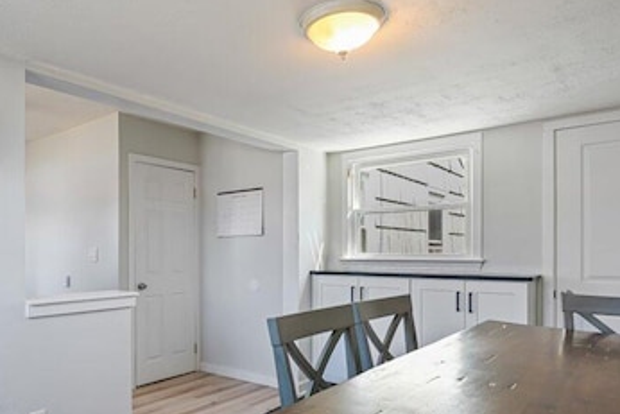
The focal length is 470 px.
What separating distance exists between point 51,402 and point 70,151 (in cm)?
277

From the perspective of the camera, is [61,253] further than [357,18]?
Yes

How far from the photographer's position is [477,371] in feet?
4.68

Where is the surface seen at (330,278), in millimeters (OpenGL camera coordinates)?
(140, -615, -3952)

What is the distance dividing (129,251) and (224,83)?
193cm

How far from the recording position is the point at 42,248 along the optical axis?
4270 mm

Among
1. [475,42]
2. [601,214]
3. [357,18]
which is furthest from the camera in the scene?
[601,214]

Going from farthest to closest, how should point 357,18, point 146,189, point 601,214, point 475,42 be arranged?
1. point 146,189
2. point 601,214
3. point 475,42
4. point 357,18

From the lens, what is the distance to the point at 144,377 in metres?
3.82

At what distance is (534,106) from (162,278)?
10.2 feet

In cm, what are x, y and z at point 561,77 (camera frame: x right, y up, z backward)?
(125, 63, -280)

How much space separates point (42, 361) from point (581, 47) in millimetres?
2859

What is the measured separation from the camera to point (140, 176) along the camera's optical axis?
4010 mm

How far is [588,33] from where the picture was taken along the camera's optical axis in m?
2.27

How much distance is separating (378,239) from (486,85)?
167 cm

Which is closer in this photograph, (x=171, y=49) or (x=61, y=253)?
(x=171, y=49)

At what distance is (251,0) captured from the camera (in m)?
1.79

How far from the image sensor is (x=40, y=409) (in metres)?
1.98

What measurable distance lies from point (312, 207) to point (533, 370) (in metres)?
2.81

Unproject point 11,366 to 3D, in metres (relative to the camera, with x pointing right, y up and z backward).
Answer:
(-1.38, -0.73, -1.89)

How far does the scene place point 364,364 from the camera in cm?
177

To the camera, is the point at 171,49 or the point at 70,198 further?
the point at 70,198

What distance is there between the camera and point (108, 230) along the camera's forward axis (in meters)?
3.80
